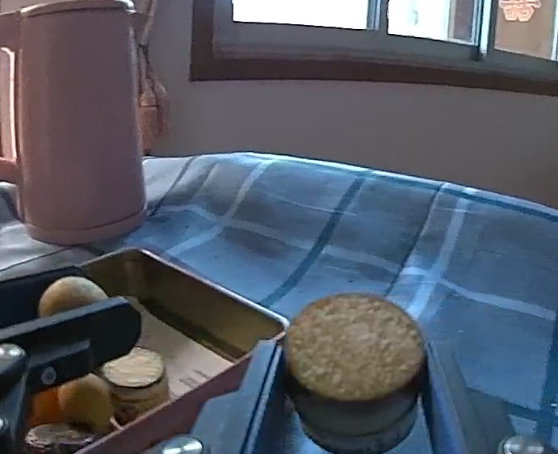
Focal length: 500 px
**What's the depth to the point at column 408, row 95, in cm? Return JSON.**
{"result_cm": 155.3}

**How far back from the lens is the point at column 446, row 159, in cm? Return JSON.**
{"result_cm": 172.5}

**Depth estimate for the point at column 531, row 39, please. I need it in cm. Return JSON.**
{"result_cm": 193.4}

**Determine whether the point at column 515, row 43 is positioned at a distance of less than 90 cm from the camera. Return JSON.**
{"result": false}

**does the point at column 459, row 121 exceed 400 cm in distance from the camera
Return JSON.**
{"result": false}

